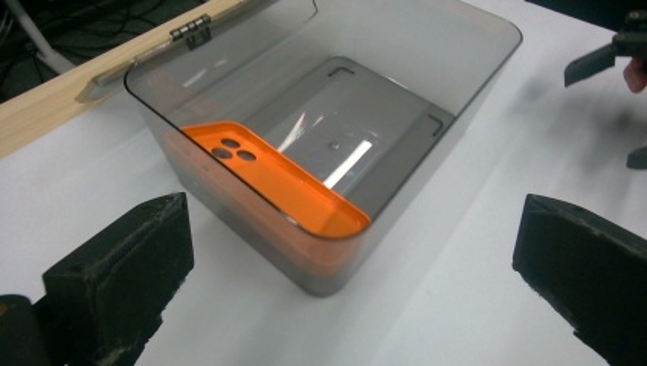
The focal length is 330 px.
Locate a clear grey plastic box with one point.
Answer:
(458, 115)

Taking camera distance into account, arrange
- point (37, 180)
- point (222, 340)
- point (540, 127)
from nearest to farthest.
point (222, 340)
point (37, 180)
point (540, 127)

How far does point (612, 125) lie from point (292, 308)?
0.36 meters

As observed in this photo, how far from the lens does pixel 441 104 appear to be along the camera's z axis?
0.33m

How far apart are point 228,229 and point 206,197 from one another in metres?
0.03

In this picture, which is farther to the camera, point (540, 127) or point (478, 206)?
point (540, 127)

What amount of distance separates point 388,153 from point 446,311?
0.448 feet

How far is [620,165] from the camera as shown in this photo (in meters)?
0.30

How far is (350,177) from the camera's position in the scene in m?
0.28

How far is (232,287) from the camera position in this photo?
222 millimetres

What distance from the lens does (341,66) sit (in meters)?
0.36

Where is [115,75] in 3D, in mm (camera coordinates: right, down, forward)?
(-129, -67, 205)

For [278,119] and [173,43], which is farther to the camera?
[278,119]

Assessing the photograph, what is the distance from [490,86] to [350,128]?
125 mm

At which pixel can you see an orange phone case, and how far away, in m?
(276, 180), 0.262 m

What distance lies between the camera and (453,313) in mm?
221

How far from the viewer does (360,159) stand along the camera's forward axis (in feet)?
0.95

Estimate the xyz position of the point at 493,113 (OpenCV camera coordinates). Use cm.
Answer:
(17.3, -7.0, 33.2)

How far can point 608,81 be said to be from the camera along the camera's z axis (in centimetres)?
37.0
